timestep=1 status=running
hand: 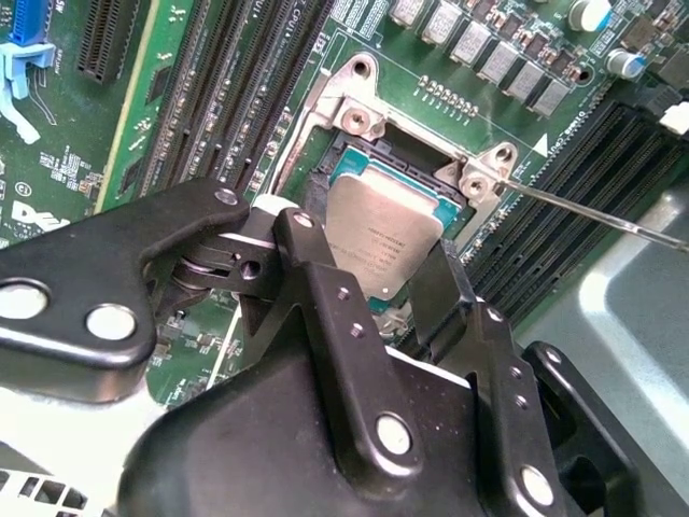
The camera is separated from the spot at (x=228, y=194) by 10.8 cm.
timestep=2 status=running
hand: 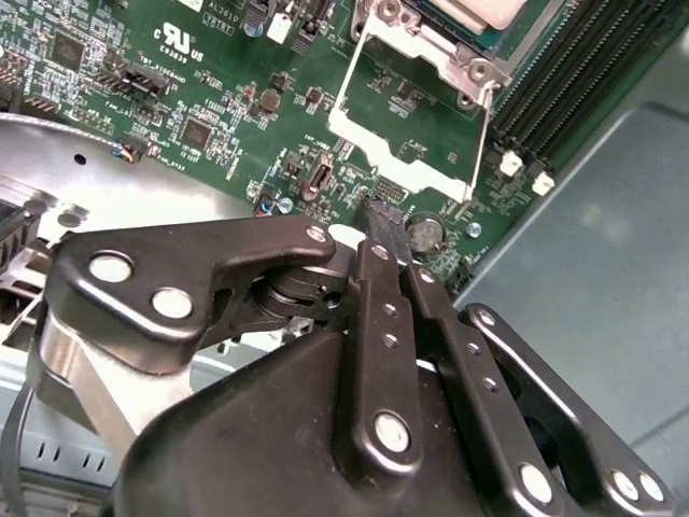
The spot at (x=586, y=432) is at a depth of 9.2 cm.
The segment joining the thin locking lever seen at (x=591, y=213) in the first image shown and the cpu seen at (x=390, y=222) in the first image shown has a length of 6.0 cm.
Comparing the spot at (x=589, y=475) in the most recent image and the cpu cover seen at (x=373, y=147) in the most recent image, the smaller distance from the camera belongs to the spot at (x=589, y=475) in the most recent image.
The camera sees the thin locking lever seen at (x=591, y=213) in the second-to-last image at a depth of 11.1 cm.
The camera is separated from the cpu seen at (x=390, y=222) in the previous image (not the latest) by 14.5 cm.
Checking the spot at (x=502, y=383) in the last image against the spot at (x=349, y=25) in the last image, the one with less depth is the spot at (x=502, y=383) in the last image.
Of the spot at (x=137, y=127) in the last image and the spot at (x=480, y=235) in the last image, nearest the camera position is the spot at (x=137, y=127) in the last image.
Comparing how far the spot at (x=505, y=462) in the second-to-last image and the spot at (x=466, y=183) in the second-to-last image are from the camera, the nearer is the spot at (x=505, y=462) in the second-to-last image.
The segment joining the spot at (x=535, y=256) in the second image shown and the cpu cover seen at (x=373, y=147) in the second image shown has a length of 11.0 cm.
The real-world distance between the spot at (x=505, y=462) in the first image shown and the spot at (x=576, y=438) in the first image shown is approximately 4.1 cm.
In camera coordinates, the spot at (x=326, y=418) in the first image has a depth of 6.6 cm.
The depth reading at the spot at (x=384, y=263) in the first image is 15.4 cm.
